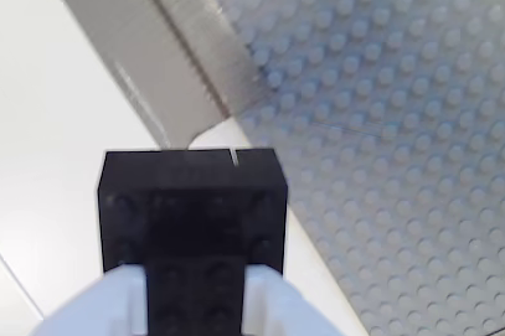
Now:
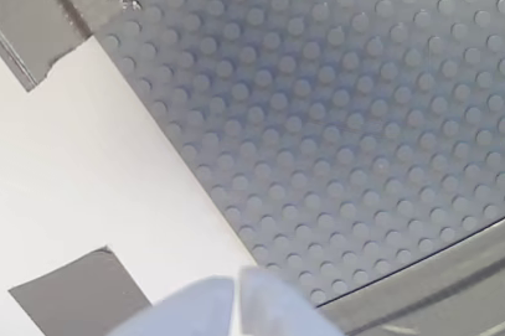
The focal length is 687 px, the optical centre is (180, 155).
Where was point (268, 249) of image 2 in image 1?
[374, 315]
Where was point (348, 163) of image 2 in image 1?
[447, 241]
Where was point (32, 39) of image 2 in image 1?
[177, 115]
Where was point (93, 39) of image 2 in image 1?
[232, 119]
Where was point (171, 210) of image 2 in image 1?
[293, 274]
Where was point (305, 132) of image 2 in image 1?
[413, 212]
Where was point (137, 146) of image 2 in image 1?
hidden
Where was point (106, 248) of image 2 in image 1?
hidden
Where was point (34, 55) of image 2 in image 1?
[177, 129]
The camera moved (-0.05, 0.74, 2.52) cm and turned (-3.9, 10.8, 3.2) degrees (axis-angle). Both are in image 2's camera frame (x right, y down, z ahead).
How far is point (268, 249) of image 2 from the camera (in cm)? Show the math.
Match in image 1: (374, 315)
Lens distortion: too large to triangulate
Depth by eye ≈ 21.5 cm
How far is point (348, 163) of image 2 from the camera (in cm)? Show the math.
Match in image 1: (447, 241)
Lens distortion: too large to triangulate
Depth by eye ≈ 19.6 cm
